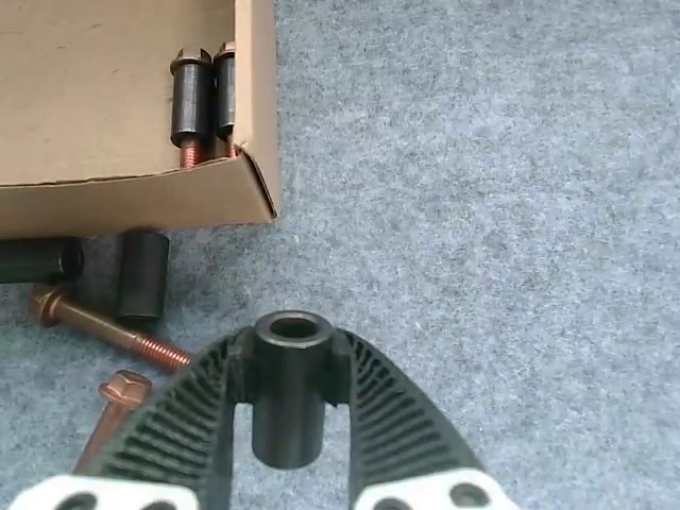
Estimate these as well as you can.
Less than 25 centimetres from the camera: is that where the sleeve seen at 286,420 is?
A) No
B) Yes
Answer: B
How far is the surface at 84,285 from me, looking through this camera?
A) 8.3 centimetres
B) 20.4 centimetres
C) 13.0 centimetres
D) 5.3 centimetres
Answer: B
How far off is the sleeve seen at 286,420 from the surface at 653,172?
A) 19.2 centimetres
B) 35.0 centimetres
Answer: A
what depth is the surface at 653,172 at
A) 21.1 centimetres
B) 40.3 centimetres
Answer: A
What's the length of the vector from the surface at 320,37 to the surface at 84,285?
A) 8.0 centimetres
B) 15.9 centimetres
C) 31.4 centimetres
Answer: B
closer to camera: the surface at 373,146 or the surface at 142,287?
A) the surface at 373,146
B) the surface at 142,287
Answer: B
